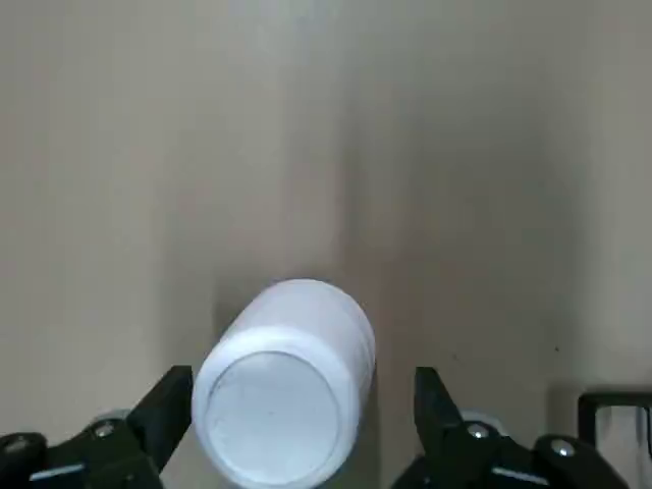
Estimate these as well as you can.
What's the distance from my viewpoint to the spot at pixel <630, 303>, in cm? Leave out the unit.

19.8

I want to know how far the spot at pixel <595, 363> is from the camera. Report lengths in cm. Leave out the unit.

19.9

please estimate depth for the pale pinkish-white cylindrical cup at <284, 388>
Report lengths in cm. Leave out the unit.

12.6

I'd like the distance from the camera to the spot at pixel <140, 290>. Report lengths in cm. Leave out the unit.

21.4

